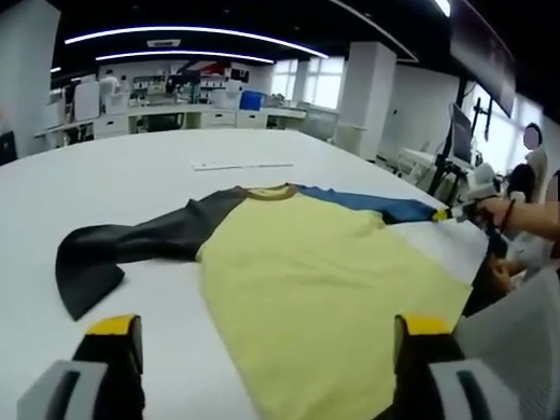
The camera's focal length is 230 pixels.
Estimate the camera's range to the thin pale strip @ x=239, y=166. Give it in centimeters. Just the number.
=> 61.1
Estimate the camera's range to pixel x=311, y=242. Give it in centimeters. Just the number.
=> 34.3
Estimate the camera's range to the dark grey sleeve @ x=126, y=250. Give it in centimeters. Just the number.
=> 24.1
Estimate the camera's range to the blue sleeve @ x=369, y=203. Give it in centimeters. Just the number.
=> 51.7
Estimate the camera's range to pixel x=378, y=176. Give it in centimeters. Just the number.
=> 78.7
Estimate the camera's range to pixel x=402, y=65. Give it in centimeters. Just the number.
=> 403.7
